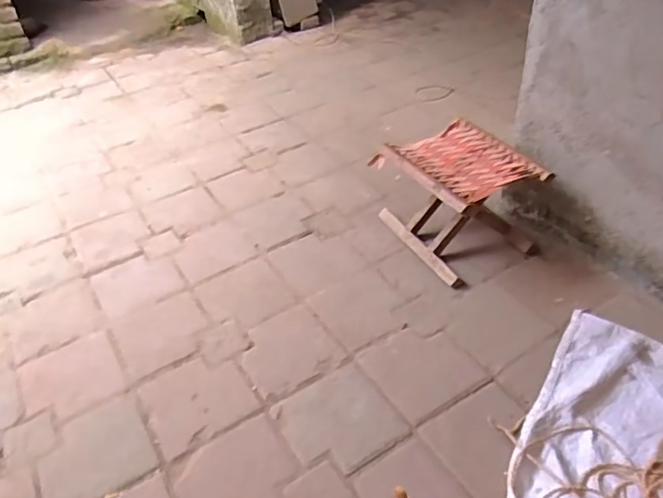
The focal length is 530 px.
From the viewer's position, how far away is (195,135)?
191.1 cm

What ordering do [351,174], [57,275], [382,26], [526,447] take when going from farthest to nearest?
1. [382,26]
2. [351,174]
3. [57,275]
4. [526,447]

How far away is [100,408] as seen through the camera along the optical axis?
107.0 centimetres

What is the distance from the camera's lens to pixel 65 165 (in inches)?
72.85

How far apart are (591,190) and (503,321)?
14.98 inches

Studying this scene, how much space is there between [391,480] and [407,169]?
2.223ft

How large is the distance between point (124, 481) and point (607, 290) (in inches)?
45.10

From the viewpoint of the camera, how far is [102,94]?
227.8 cm

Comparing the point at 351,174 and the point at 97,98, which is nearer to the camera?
the point at 351,174

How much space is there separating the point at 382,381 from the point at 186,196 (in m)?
0.896

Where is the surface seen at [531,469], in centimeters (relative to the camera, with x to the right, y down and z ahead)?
(33.6, 37.1, 88.8)

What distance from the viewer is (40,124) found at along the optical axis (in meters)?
2.100

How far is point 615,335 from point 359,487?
0.645m

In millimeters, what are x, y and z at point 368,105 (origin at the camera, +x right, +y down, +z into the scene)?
(139, -544, 2000)

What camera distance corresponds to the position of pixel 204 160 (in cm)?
177.0

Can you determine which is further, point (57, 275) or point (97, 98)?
point (97, 98)

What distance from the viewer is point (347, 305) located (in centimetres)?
123.7

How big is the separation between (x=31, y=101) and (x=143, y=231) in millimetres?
1279

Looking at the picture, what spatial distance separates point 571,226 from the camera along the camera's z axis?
131.6 cm

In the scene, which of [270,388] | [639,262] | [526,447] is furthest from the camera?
[639,262]

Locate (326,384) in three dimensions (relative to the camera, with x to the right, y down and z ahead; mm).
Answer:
(-10, 272, 1064)

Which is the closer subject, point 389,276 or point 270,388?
point 270,388

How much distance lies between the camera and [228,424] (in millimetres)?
1015
